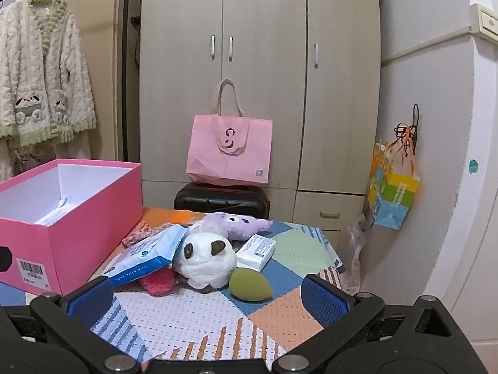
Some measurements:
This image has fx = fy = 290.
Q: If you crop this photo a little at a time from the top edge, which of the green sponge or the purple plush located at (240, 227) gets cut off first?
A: the purple plush
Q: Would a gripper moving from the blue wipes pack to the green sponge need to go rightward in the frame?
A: yes
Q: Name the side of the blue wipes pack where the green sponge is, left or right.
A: right
